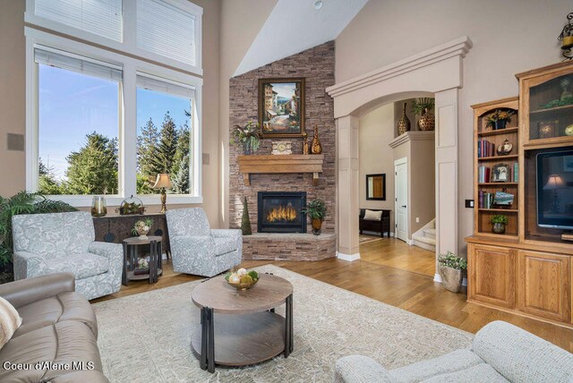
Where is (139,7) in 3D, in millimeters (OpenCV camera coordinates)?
(-2516, -3143, 5035)

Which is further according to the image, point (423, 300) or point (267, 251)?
point (267, 251)

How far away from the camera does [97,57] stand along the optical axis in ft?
14.9

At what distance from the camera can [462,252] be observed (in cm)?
391

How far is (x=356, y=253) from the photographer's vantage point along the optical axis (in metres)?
5.48

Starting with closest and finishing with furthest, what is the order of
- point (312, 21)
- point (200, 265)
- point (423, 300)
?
point (423, 300) → point (200, 265) → point (312, 21)

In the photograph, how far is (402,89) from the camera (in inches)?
176

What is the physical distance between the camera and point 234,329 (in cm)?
245

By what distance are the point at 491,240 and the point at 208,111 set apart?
204 inches

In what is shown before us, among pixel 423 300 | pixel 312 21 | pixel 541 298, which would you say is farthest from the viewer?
pixel 312 21

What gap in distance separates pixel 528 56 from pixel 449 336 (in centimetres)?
323

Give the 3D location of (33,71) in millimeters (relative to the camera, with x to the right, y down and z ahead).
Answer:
(-3436, -1636, 4004)

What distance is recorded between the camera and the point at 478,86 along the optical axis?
12.3ft

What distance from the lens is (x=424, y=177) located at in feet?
24.5

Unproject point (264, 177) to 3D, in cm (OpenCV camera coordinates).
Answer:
(-44, -28, 588)

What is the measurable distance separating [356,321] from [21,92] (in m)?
5.01

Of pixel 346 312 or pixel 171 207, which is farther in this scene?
pixel 171 207

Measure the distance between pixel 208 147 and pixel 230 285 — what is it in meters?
4.02

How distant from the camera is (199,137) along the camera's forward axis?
5.81m

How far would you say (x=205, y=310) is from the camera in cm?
205

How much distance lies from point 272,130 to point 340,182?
1692 millimetres

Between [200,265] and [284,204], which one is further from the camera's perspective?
[284,204]

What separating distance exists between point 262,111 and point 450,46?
332 centimetres
